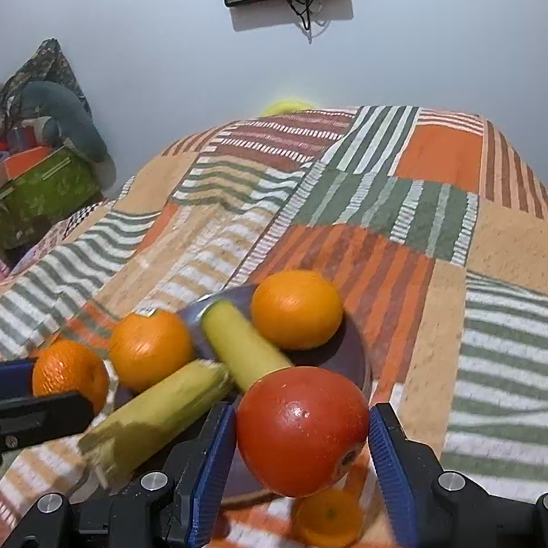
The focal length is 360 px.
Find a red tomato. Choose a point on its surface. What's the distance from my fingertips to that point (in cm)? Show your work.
Where the fingertips would meet: at (301, 424), depth ≈ 12.9 cm
Red tomato: at (301, 424), depth ≈ 10.4 cm
Ahead = object depth − fingertip depth = 10.4 − 12.9 = -2.5 cm
Right of the fingertips ≈ 0.0 cm
Down from the fingertips ≈ -0.7 cm
Straight-line distance = √(ahead² + right² + down²) = √((-2.5)² + 0.0² + (-0.7)²) = 2.6 cm
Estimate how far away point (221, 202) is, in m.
0.437
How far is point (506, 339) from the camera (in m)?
0.245
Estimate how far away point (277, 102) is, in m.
1.123
